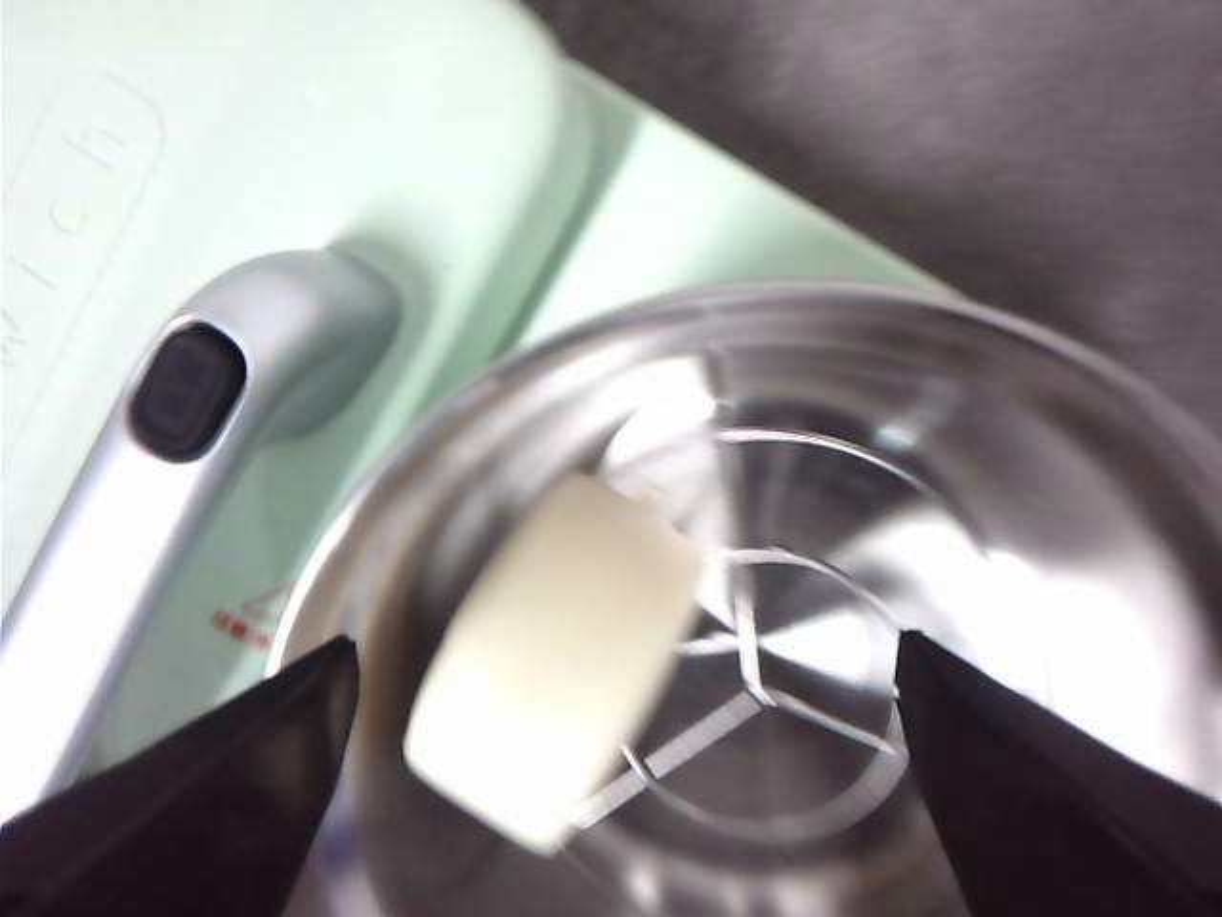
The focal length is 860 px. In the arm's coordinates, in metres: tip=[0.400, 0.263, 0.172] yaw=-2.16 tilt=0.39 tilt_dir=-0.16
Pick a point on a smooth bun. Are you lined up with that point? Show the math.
Smooth bun: pixel (548, 660)
Where the gripper would land: (644, 644)
Error right in the image ≈ -0.015 m
Error up in the image ≈ -0.003 m
Image right, in the arm's axes = (cos(yaw), sin(yaw)) = (cos(-2.16), sin(-2.16)) = (-0.556, -0.831)
Image up, in the arm's axes = (-sin(yaw), cos(yaw)) = (0.831, -0.556)
Move = error right * image right + error up * image up = -0.015 * (-0.556, -0.831) + (-0.003) * (0.831, -0.556) = (0.006, 0.014) m
Goal = tip + move = (0.400, 0.263) + (0.006, 0.014) = (0.406, 0.277) m
Length of the move = sqrt(0.006^2 + 0.014^2) = 0.015 m
Lined up (within 0.02 m)? 0.015 < 0.02, so yes
